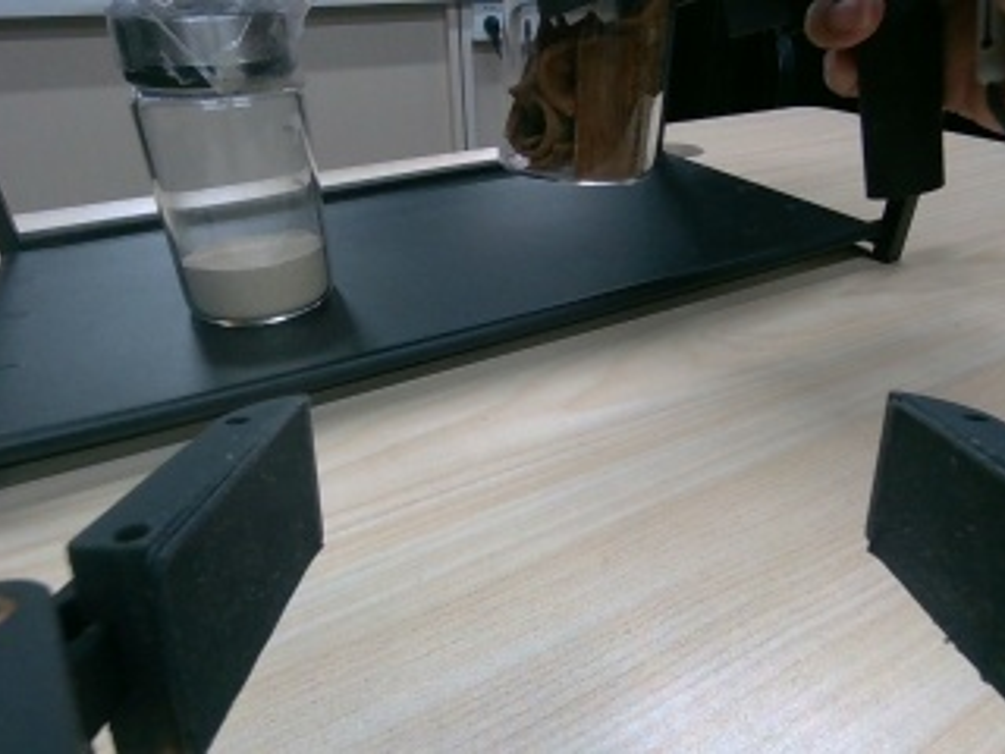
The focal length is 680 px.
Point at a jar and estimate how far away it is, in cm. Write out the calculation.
Pixel: (208, 58)
Edge pixels: (150, 167), (309, 149)
Size in the image = √((309 − 150)² + (167 − 149)²) = 160 px
Physical size ≈ 5.3 cm
Distance from the camera = focal length × physical size ÷ size in the image = 680 × 5.3 ÷ 160 = 22.5 cm
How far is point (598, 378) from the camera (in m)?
0.249
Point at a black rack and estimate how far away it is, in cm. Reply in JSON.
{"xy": [488, 259], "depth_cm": 31.9}
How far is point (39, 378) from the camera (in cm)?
22.8
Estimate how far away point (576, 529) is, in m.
0.184
